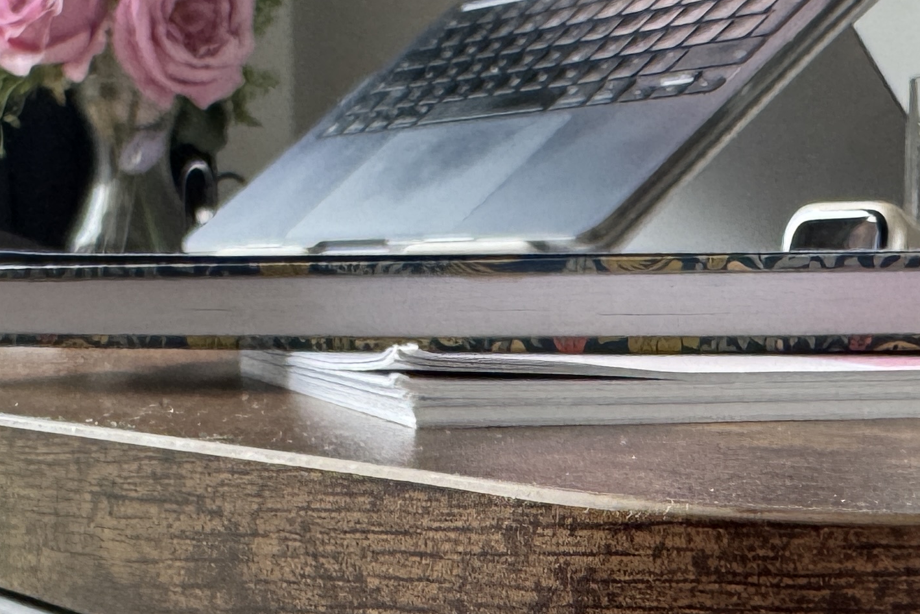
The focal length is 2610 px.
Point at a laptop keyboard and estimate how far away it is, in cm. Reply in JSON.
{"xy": [600, 39], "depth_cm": 89.3}
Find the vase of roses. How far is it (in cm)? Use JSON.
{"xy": [111, 60], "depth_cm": 120.7}
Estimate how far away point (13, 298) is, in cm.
58.7
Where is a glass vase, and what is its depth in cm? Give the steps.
Position in the image: (127, 171)
Edges: (111, 58), (135, 254)
Size in pixels = sqrt((135 - 111)^2 + (254 - 58)^2) = 197 px
Real size ≈ 9.3 cm
Distance from the camera = focal length * real size / size in pixels = 2610 * 9.3 / 197 = 123.2 cm
